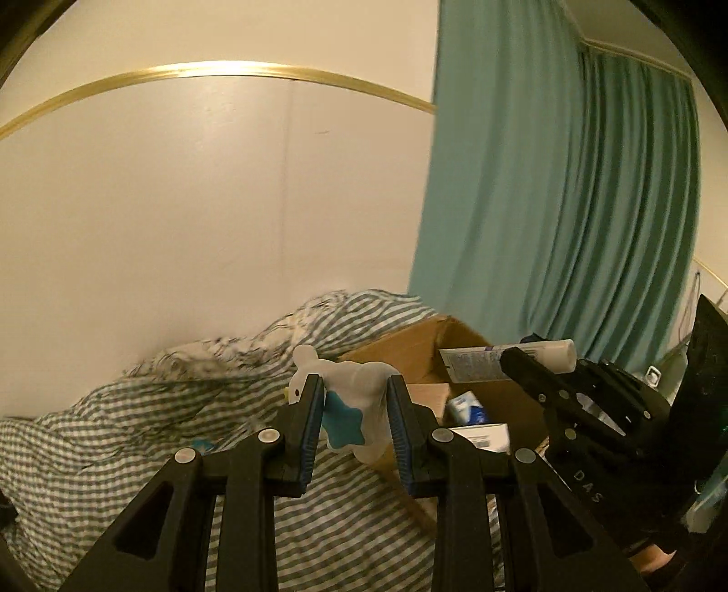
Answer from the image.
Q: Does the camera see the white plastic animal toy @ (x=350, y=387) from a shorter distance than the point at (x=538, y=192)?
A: Yes.
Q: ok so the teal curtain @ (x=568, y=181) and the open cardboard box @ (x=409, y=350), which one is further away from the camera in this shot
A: The teal curtain.
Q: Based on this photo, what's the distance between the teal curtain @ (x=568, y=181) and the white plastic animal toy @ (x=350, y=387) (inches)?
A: 37.9in.
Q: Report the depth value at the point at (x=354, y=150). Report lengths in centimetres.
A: 39.7cm.
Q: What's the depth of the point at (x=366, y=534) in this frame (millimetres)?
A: 255mm.
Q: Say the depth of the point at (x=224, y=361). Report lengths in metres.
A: 0.370m.
